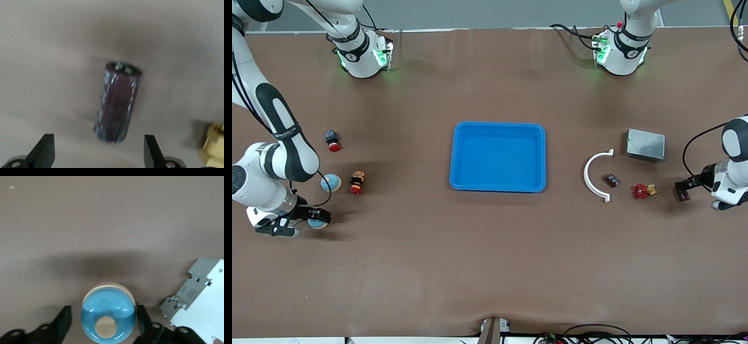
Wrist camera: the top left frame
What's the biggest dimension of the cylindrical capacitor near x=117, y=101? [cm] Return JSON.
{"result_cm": 6.8}
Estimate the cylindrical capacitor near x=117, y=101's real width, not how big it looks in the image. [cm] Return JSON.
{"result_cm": 2.7}
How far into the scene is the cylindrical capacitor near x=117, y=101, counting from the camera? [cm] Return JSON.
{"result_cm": 15.8}
